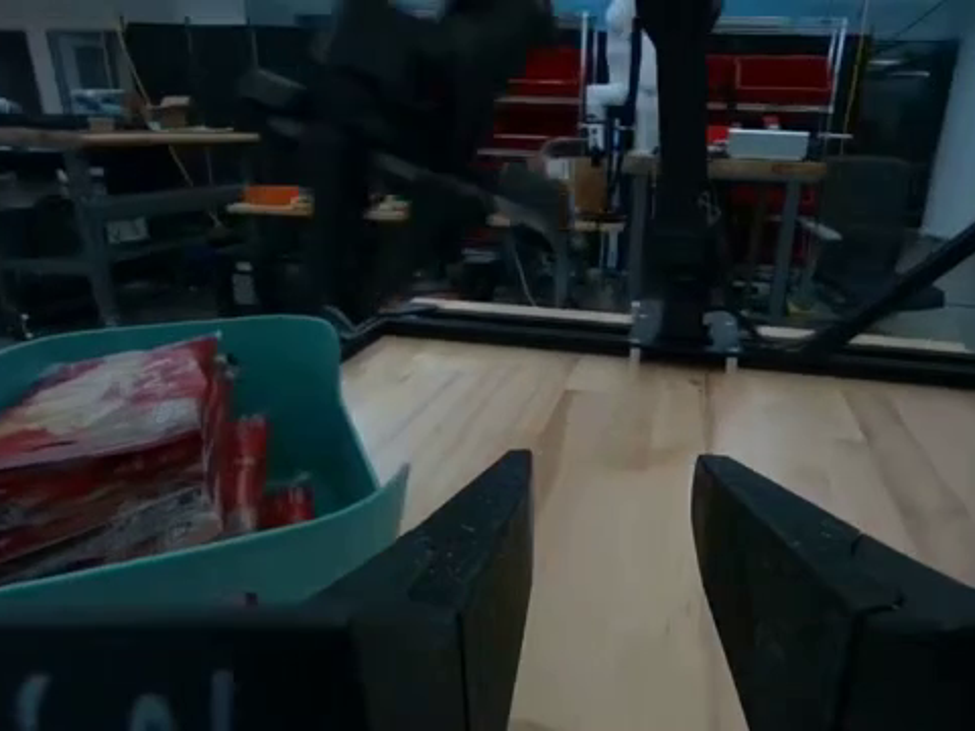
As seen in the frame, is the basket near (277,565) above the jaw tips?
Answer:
no
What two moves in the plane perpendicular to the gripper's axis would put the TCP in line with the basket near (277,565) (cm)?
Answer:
11.0 left / 8.6 down
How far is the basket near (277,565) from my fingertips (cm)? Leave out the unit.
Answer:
16.8
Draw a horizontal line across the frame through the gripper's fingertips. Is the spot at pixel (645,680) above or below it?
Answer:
below
